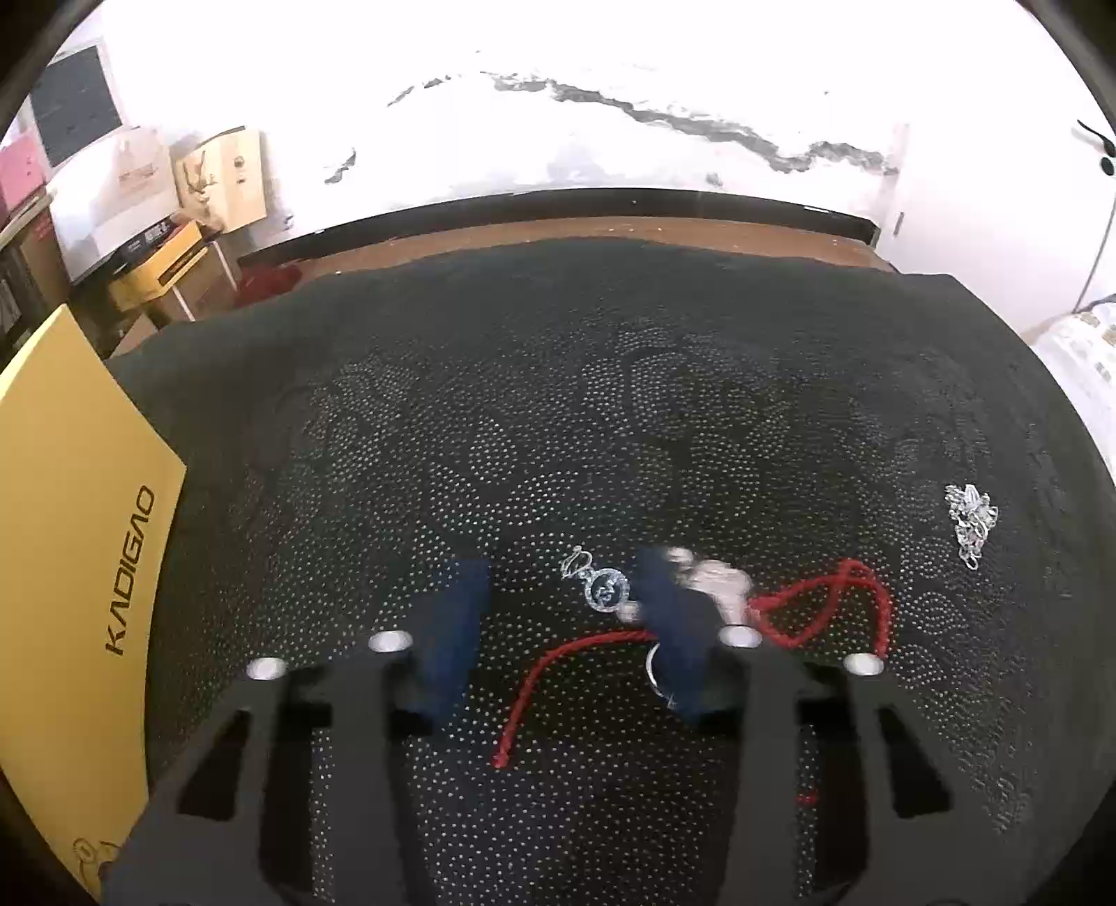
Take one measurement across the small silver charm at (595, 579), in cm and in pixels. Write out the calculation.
Real size ≈ 2.2 cm
Endpoints: (569, 556), (623, 604)
Size in the image = sqrt((623 - 569)^2 + (604 - 556)^2) = 72 px
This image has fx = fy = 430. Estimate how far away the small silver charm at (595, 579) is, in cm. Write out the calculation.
Distance = focal length * real size / size in the image = 430 * 2.2 / 72 = 13.1 cm
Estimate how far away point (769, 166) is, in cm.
110.1
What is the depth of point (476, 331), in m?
0.198
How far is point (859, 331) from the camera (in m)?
0.200
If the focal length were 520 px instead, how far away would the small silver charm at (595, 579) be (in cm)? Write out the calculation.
Distance = focal length * real size / size in the image = 520 * 2.2 / 72 = 15.9 cm
